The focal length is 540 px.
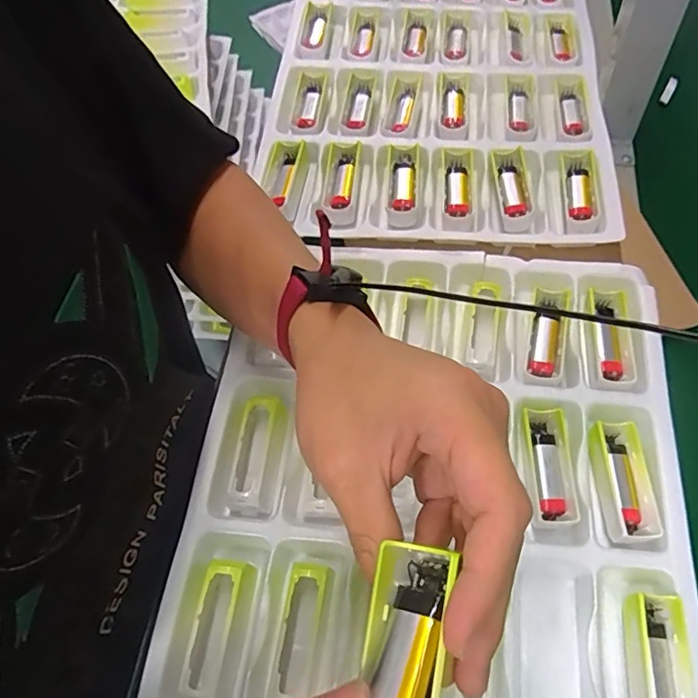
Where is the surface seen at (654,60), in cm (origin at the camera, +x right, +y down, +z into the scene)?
(27.4, -25.5, 48.3)

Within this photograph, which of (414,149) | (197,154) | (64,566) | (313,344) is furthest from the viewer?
(414,149)

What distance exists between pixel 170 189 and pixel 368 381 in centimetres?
20.2

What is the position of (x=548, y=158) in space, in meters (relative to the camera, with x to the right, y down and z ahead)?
(0.182, -0.170, 0.488)

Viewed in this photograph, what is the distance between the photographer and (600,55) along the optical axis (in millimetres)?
555

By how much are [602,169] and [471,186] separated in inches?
4.46

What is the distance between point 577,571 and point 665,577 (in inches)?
2.04

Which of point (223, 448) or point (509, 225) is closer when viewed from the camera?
point (223, 448)

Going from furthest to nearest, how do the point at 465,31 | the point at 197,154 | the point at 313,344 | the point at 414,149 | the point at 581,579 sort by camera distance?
the point at 465,31 > the point at 414,149 > the point at 197,154 > the point at 581,579 > the point at 313,344

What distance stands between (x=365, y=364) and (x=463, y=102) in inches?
17.60

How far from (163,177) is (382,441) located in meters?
0.218

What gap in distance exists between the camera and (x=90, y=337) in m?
0.247

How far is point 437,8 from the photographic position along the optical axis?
620mm

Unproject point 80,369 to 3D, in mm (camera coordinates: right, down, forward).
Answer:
(-113, 10, 243)

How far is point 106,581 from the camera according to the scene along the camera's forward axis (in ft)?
0.949

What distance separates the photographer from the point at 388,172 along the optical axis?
0.507m

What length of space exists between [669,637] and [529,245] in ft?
0.997

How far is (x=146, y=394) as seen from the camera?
287mm

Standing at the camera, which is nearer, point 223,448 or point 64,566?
point 64,566

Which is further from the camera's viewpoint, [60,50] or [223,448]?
[223,448]

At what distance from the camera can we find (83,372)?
0.244 metres

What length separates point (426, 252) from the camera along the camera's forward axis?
438mm

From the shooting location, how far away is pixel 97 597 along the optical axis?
0.930 feet
